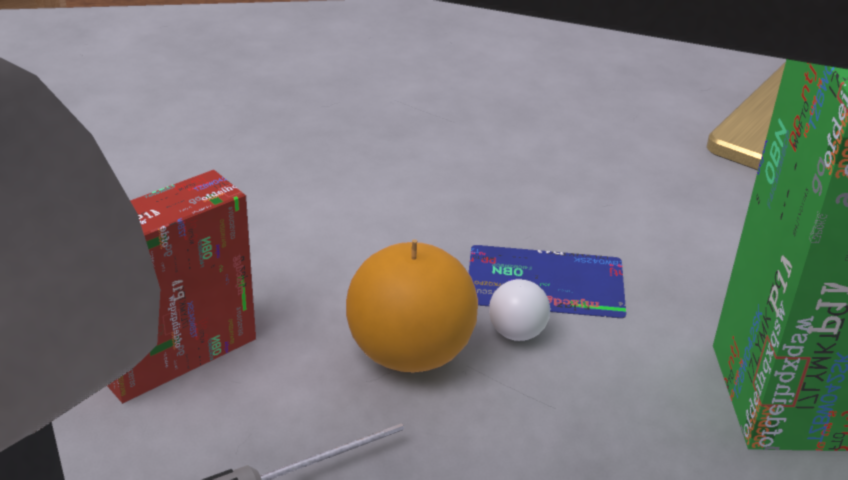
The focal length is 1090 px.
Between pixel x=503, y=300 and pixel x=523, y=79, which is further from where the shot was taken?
pixel x=523, y=79

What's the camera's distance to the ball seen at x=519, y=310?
54.1 centimeters

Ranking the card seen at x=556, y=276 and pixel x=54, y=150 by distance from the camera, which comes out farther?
the card seen at x=556, y=276

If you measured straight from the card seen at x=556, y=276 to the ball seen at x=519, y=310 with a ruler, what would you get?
7.0 centimeters

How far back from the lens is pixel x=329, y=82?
78.1 centimeters

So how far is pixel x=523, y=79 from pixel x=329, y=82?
14.1 centimeters

